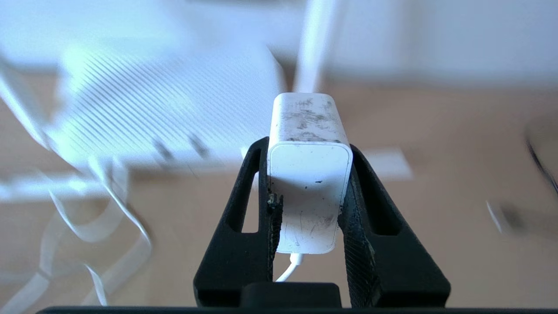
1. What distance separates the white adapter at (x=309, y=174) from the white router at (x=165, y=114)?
0.202 m
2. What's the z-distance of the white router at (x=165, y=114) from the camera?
0.262 m
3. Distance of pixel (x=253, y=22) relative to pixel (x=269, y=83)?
0.060 m
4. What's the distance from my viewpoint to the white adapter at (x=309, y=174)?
0.103 m
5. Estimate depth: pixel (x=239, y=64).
0.291 m
